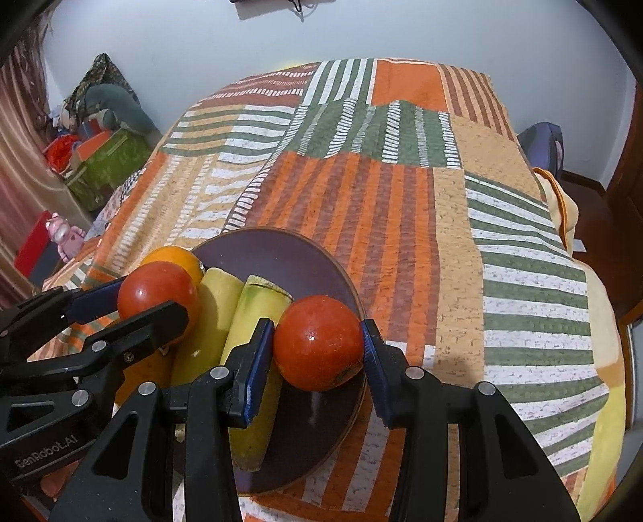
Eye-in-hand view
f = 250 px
quick q: pixel (x=433, y=343) farther from cam than pixel (x=384, y=282)?
Answer:
No
What distance is pixel (x=292, y=432) from the camera at? [centimetres] Roughly is fine. Just the number.
Answer:
11
What distance is pixel (x=506, y=297) from the camera at? [centimetres] Roughly is fine. Just the number.
Answer:
14
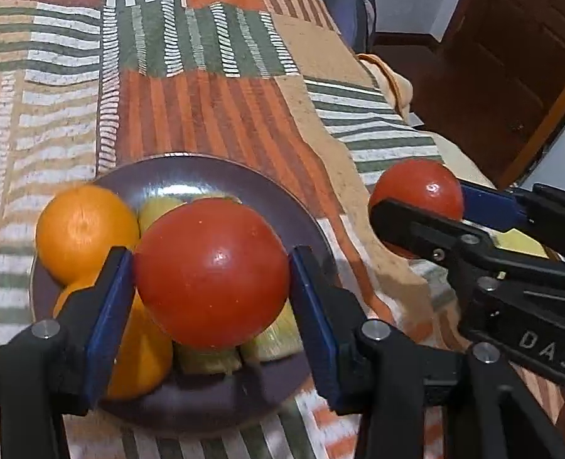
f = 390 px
quick q: pixel (x=483, y=156) farther from cam than pixel (x=410, y=57)?
Answer:
No
What distance is pixel (x=412, y=318) from the camera at? [centimetres] Roughly is fine. Just the number.
Answer:
26
What distance is pixel (x=535, y=59) from the camera at? [centimetres] Roughly is fine. Just the number.
Answer:
145
